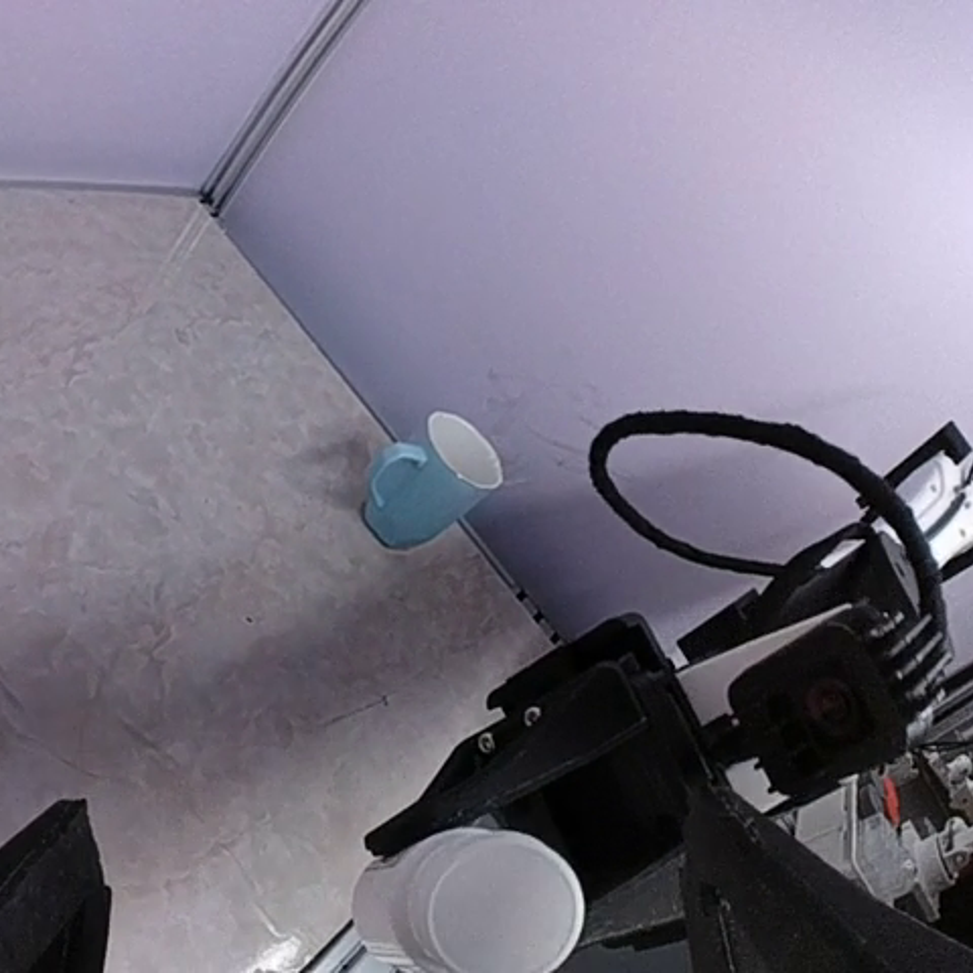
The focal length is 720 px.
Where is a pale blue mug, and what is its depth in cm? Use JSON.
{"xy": [428, 481], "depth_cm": 58.0}
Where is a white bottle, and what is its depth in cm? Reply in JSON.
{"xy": [477, 901], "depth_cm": 11.1}
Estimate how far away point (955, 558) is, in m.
0.355
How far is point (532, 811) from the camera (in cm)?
18.6
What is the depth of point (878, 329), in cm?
54.1
